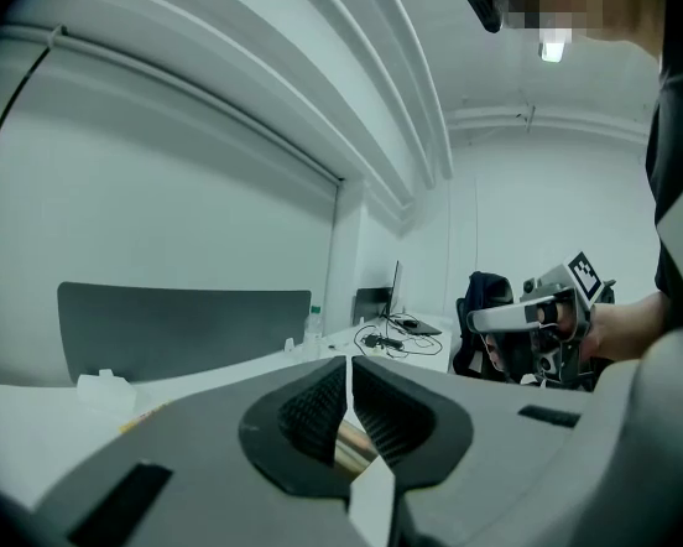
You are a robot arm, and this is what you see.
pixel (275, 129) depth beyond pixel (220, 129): 7.7 inches
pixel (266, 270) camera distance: 36.3 inches
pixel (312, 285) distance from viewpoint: 47.9 inches
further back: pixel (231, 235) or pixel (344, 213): Pixel (344, 213)
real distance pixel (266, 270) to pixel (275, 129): 29.6 inches
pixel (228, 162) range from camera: 26.6 inches
